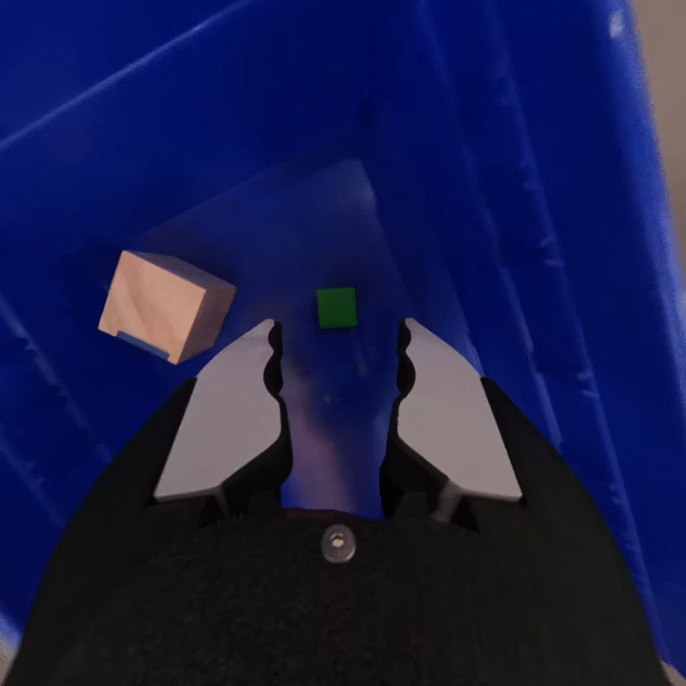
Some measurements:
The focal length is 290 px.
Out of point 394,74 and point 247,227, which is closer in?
point 394,74
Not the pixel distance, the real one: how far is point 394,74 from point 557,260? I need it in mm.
107
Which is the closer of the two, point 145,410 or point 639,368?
point 639,368
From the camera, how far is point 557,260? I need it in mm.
87
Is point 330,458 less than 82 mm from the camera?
No
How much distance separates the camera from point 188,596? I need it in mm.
43
